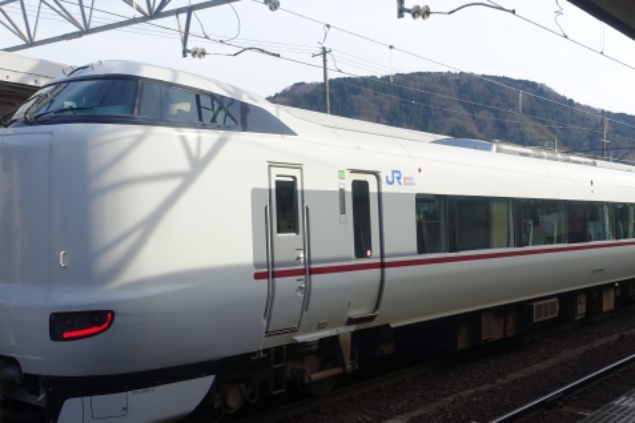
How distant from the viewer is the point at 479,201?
10194mm

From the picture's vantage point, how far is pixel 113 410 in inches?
239

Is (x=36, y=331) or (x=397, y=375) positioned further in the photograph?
(x=397, y=375)

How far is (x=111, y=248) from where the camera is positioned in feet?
19.6

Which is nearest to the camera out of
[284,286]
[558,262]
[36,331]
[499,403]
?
[36,331]

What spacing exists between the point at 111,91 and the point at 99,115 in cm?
33

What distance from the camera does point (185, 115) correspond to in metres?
6.80

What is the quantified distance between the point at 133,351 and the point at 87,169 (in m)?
1.40

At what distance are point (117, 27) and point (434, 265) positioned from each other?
360 inches

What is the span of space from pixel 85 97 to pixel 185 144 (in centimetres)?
97

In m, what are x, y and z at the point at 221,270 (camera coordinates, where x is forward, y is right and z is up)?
(6.50, -0.77, -0.48)

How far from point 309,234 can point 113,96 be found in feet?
6.88

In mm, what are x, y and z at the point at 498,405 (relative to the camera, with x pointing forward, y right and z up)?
(8484, 1965, -2106)

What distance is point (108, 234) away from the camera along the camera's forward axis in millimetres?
5982

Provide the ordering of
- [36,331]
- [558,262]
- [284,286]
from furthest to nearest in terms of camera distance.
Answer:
1. [558,262]
2. [284,286]
3. [36,331]

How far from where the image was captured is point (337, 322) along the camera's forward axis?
790cm

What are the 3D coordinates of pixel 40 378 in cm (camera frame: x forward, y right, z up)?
(616, -209, -127)

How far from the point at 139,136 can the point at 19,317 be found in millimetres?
1623

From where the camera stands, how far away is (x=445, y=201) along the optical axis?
9.51 metres

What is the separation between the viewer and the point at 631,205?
14629mm

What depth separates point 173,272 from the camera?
6.18 metres

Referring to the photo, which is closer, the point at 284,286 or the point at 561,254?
the point at 284,286

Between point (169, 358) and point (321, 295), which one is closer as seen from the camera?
point (169, 358)
